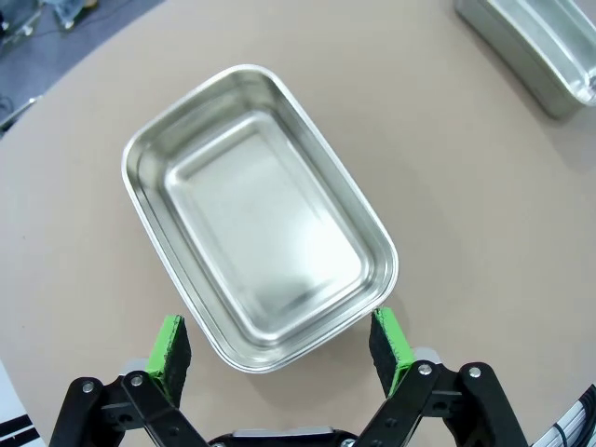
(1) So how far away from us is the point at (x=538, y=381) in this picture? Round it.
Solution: 23 cm
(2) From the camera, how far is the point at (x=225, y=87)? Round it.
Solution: 23 cm
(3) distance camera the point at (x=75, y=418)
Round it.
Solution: 7 cm
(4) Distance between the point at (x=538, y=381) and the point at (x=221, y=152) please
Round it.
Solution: 35 cm
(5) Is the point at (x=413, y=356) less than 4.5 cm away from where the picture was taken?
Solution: No
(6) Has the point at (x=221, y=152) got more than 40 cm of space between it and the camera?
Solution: No
